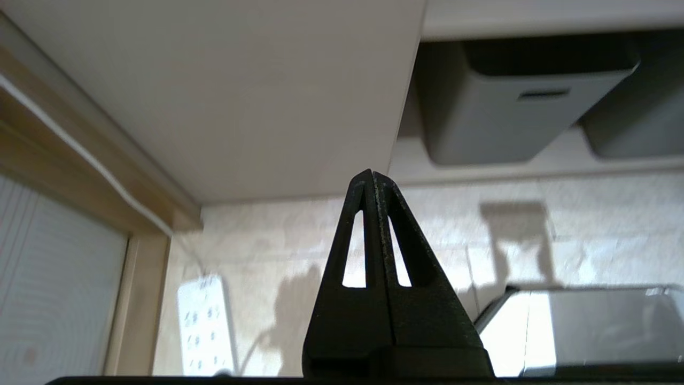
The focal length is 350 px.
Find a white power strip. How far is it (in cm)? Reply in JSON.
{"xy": [203, 316], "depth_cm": 70.3}
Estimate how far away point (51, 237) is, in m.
0.497
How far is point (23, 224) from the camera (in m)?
0.454
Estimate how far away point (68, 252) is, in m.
0.524
